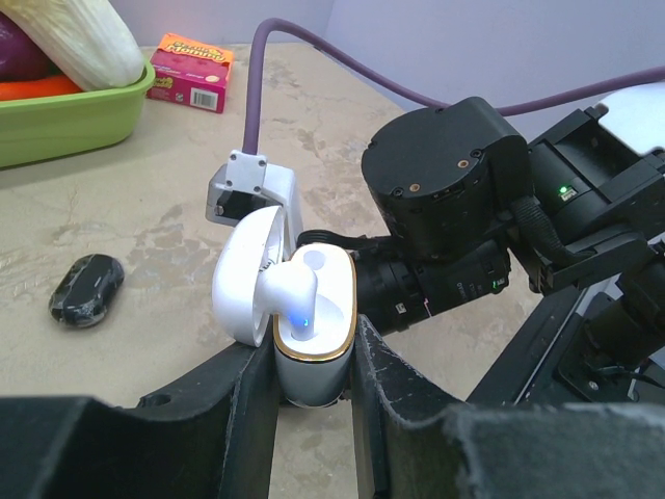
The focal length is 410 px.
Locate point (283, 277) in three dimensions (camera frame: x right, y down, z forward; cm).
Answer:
(-1.4, 0.6, 10.2)

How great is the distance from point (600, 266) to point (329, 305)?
0.561ft

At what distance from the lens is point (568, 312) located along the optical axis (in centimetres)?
51.5

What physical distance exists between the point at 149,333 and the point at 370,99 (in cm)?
62.7

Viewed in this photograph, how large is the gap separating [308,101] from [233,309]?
0.659 m

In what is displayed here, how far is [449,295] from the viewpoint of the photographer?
23.1cm

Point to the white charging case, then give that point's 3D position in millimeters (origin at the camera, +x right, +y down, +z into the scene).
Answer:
(310, 366), at (-7, 29, 103)

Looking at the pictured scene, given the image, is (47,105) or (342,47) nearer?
(47,105)

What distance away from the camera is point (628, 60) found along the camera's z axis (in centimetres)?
58.4

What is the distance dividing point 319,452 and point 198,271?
192 millimetres

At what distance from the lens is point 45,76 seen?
15.58 inches

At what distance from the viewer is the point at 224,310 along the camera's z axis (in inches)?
3.84

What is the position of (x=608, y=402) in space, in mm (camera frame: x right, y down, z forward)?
(276, 153, 410)

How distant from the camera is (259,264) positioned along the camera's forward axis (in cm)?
10.1

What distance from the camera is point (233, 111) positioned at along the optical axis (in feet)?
1.959

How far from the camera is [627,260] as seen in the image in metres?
0.213

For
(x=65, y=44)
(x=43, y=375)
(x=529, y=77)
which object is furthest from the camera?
(x=529, y=77)

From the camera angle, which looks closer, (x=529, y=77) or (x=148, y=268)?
(x=148, y=268)
